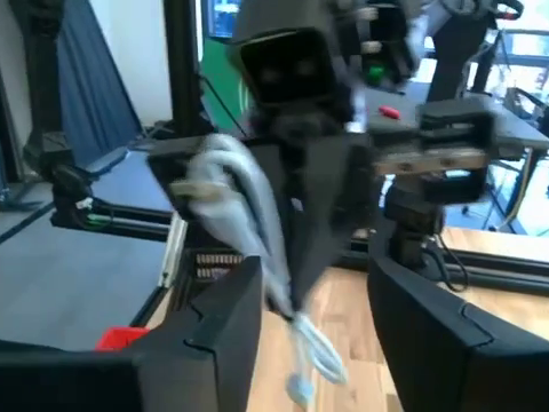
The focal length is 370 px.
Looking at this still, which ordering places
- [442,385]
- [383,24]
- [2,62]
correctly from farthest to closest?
[2,62], [383,24], [442,385]

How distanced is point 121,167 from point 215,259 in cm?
268.8

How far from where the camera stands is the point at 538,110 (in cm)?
225.5

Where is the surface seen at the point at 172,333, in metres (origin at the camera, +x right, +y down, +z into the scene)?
(-0.017, 0.022, 0.063)

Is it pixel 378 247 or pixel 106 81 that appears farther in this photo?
pixel 106 81

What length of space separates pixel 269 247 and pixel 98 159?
313.5cm

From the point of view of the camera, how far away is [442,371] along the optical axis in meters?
0.07

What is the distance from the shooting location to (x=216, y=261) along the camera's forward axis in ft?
1.92

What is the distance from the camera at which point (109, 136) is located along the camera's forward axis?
3.05 metres

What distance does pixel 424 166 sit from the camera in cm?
18.0

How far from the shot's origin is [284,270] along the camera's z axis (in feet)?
0.52

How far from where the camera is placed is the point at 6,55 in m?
2.24

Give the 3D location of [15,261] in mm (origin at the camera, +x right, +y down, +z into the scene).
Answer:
(-1318, 283, 1907)

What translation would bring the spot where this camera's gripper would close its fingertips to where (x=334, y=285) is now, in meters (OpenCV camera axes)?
(0.082, 0.107, 0.478)

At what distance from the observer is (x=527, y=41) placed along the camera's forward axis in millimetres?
2489

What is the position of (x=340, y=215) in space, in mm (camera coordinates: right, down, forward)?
(33, 5, 184)

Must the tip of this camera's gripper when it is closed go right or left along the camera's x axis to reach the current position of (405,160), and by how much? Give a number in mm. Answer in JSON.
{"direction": "right", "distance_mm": 51}

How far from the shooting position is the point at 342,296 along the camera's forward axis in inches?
22.19

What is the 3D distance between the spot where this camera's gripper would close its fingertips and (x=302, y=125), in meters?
0.10

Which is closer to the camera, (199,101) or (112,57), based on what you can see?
(199,101)

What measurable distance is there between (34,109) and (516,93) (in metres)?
2.89

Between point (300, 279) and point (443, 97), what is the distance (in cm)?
43.0

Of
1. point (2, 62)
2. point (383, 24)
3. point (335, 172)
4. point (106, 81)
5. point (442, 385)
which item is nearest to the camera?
point (442, 385)

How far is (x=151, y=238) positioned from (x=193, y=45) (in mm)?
348

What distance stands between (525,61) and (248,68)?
313.2 centimetres

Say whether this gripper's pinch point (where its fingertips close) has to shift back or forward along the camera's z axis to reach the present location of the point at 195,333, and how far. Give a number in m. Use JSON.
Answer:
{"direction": "back", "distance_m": 0.046}

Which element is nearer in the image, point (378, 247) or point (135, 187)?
point (378, 247)
